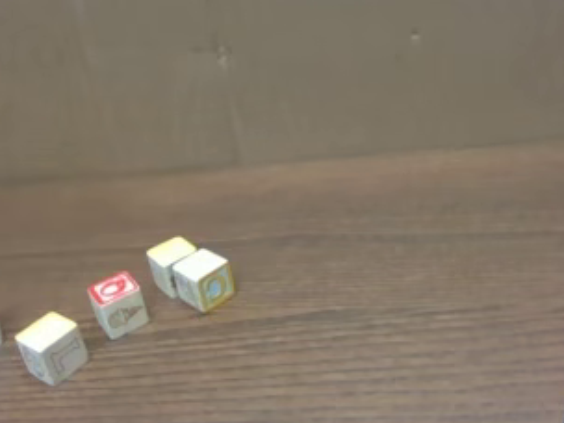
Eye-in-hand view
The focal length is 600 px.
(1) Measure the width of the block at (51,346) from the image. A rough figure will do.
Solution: about 4 cm
